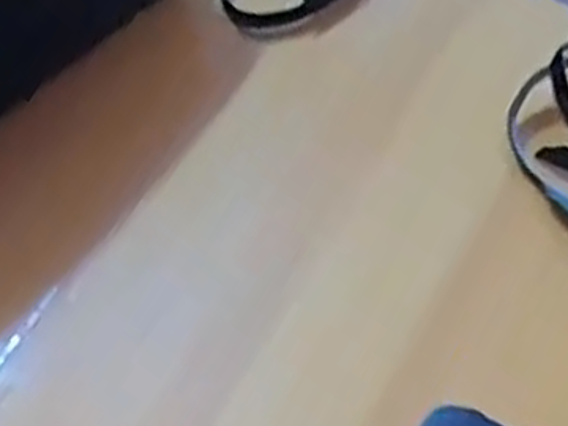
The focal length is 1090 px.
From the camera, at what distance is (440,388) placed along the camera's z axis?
20.74 inches

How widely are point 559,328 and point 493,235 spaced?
0.188ft

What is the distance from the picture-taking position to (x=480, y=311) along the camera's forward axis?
0.530m

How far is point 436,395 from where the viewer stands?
1.728ft

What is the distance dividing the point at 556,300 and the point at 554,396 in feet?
0.157

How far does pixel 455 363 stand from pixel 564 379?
0.179 ft

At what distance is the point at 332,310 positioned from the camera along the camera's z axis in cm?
51.7

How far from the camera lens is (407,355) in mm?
524

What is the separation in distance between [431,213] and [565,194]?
0.108 m

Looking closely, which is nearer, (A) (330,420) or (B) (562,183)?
(B) (562,183)

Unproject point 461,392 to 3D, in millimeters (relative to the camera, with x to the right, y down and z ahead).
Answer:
(87, 87, 529)

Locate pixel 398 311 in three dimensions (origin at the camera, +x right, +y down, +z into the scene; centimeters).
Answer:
(5.5, 4.8, 52.4)

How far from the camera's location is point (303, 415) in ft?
1.668

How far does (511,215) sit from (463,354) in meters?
0.072

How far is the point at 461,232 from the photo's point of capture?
1.750ft

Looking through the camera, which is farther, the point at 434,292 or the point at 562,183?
the point at 434,292

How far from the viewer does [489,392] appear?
533mm

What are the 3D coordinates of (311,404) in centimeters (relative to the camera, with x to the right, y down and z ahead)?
(1.3, 9.0, 51.1)

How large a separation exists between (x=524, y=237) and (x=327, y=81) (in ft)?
0.396

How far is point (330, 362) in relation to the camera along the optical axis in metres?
0.517
